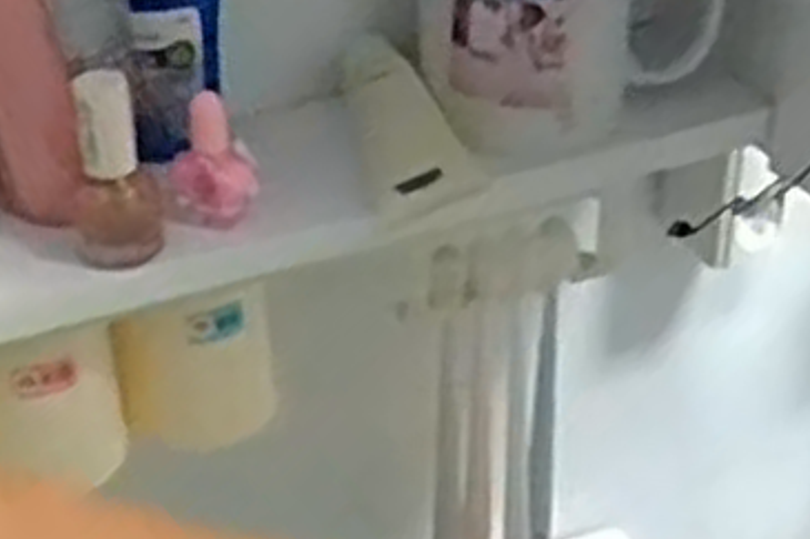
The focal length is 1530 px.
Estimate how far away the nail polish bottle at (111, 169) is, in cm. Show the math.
Endpoints: (112, 68), (120, 269)
Real size ≈ 6.9 cm
Size in the image = √((120 - 112)² + (269 - 68)²) = 201 px
Distance from the camera = focal length × real size / size in the image = 1530 × 6.9 / 201 = 52.5 cm
